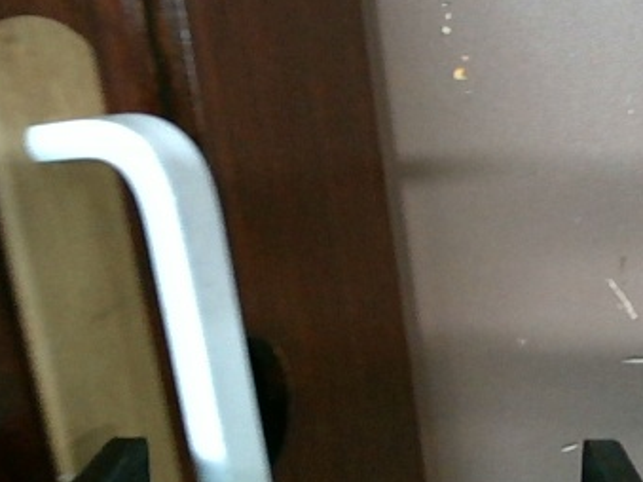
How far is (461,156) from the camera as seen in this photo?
267mm

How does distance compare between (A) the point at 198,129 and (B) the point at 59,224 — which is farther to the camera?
(A) the point at 198,129

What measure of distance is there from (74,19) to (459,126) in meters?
0.15

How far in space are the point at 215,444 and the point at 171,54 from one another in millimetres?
89

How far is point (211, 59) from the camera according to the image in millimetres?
183

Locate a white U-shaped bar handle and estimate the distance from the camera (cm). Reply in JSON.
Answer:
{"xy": [190, 342], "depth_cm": 14.3}

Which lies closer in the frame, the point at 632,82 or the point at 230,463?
the point at 230,463

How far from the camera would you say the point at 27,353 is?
5.74 inches

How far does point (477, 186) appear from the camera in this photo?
267mm

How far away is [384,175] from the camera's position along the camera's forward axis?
0.28m

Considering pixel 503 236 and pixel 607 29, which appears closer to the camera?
pixel 607 29

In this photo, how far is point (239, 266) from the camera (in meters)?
0.19

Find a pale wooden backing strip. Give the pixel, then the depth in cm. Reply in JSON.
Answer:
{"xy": [59, 285], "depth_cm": 14.8}

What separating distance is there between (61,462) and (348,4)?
0.17 meters

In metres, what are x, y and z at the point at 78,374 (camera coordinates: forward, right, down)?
(0.152, -0.046, 0.026)

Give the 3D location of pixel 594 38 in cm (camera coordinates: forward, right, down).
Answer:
(23.2, 9.1, -6.7)

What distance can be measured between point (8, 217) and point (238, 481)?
0.07 meters

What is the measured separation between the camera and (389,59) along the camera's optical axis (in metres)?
0.27

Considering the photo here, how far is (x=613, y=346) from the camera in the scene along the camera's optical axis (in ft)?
0.85
